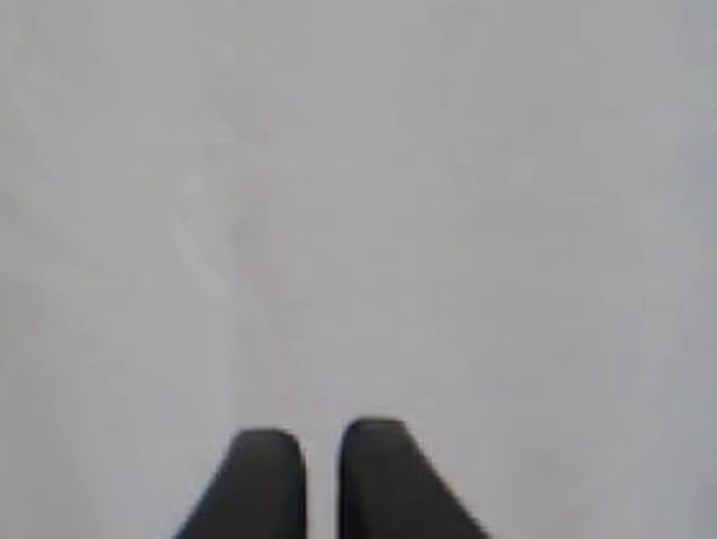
Prompt: Along the viewing direction, how far away is the spot at 492,419? (Unit: metres) Reply in plain English.
Response: It's roughly 0.742 meters from the lens.

Prompt: Estimate the camera's range to the spot at 57,314. (Unit: metres) Reply in plain English.
Response: 0.740 meters.

Prompt: Give the depth of the spot at 116,139 relative to the camera. (Unit: metres) Reply in plain English.
Response: 0.720 meters or so.

Prompt: Is it more than 1.7 meters from the camera to the spot at 492,196? (yes/no)
Response: no

Prompt: Along the viewing direction, how far away is the spot at 150,8? (Unit: metres) Reply in plain English.
Response: 0.706 meters or so.

Prompt: For this image, is the spot at 6,504 less than 1 meter away from the camera? (yes/no)
Response: yes

